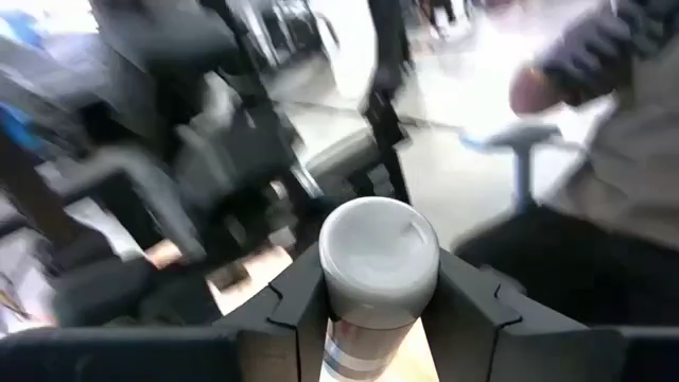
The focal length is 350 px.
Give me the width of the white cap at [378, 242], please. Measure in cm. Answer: ~2.8 cm
